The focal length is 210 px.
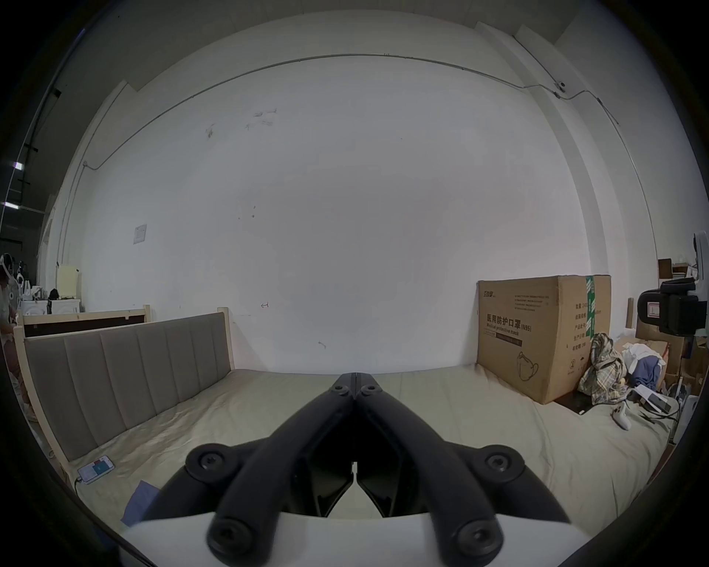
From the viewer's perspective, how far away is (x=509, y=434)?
16.51 inches

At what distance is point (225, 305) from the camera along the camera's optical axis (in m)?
1.165

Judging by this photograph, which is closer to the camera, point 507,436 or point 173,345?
point 507,436

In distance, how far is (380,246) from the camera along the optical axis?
112.7 cm

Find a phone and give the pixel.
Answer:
[96,468]

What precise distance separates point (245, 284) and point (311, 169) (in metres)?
0.812

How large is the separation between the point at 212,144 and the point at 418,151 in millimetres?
1617

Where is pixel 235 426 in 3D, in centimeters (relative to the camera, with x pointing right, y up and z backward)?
(-41.9, -49.5, -54.3)

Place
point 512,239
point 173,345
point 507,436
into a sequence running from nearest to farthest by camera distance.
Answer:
1. point 507,436
2. point 173,345
3. point 512,239

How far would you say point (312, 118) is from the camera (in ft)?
3.853

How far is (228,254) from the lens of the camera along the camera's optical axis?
3.849ft

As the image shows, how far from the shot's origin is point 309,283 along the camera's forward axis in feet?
3.747

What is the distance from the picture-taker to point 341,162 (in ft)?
3.780

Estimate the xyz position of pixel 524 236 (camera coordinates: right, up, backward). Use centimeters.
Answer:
(113.0, 31.7, -107.5)

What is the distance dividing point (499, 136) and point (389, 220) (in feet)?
3.998

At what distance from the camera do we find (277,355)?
1.142 m

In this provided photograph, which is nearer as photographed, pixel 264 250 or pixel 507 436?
pixel 507 436

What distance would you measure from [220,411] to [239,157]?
1.570 metres
